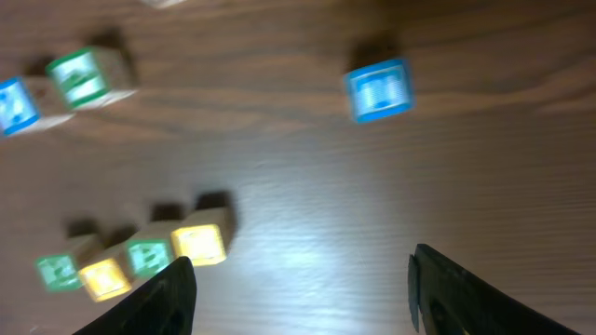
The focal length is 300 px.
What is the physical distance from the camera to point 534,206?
21.4cm

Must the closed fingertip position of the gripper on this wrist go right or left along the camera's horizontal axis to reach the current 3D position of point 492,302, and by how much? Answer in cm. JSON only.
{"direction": "right", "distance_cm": 4.0}

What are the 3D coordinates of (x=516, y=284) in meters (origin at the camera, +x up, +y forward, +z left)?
(-0.091, 0.231, -0.171)

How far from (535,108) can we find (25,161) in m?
0.379

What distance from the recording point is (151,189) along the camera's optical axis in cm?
23.7

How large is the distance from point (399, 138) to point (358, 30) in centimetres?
7.7

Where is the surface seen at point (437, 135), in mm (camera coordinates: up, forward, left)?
(21, 207, -98)

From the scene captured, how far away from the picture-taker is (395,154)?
0.213m

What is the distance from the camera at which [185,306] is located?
8.9 cm

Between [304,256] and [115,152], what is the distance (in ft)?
0.552

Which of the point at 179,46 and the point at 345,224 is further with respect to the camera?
the point at 345,224

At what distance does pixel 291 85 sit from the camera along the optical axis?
0.207m

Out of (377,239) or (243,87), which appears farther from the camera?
(377,239)

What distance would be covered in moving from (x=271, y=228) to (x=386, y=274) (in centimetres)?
9.8

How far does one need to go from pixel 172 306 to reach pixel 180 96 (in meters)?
0.169

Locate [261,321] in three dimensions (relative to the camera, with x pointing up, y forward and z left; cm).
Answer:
(-13.6, 26.2, 3.0)

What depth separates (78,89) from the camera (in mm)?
189

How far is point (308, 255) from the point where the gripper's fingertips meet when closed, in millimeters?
151

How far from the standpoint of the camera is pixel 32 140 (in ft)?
0.772

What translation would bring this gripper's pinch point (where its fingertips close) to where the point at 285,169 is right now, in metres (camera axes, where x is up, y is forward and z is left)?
(0.032, 0.129, 0.007)

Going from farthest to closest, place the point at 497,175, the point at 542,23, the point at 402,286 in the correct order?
the point at 402,286 → the point at 497,175 → the point at 542,23

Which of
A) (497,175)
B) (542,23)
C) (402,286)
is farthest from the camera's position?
(402,286)

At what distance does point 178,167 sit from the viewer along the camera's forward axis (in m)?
0.231

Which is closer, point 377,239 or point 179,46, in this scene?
point 179,46

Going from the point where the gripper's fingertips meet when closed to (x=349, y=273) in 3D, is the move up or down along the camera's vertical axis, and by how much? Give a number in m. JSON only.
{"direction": "down", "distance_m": 0.051}

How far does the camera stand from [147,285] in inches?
2.98

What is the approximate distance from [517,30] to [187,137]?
229mm
